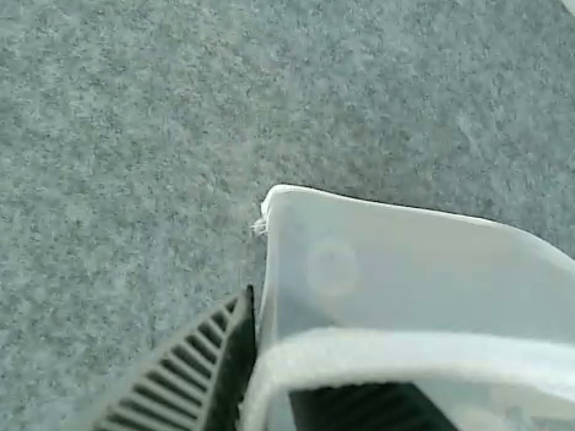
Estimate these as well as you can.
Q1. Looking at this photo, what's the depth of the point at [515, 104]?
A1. Around 332 mm.

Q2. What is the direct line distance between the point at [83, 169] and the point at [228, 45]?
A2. Around 94 mm.

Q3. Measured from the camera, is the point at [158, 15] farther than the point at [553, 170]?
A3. No.

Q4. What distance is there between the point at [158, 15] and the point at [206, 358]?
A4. Around 213 mm.

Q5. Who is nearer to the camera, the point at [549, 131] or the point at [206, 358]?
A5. The point at [206, 358].

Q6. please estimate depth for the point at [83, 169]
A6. Around 255 mm.

